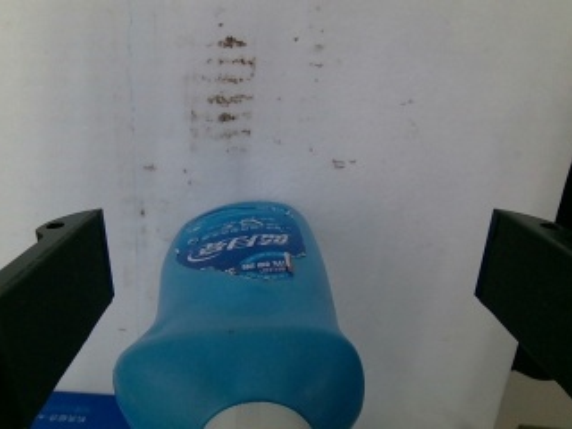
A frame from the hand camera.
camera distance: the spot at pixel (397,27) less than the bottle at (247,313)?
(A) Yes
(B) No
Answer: B
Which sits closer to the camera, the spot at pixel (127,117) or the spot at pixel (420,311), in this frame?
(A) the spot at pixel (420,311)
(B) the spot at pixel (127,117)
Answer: B
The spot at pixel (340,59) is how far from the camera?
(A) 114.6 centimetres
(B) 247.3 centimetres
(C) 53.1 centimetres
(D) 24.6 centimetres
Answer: D
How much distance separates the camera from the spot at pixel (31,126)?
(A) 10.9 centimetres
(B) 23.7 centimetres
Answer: B
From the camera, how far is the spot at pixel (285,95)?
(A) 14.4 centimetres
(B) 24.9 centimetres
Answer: B
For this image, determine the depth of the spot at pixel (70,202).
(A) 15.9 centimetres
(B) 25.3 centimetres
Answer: B
